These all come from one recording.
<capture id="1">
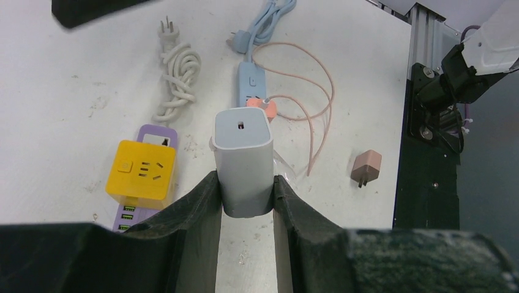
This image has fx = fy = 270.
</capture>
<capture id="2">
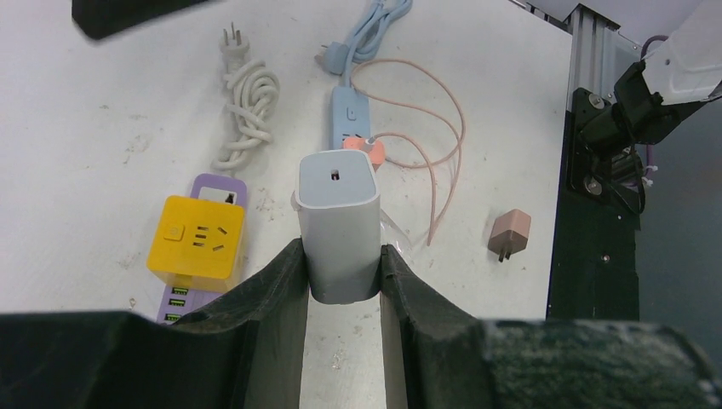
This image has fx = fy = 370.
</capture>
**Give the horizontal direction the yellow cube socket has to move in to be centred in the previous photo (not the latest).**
right

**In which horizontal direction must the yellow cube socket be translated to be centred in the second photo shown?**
right

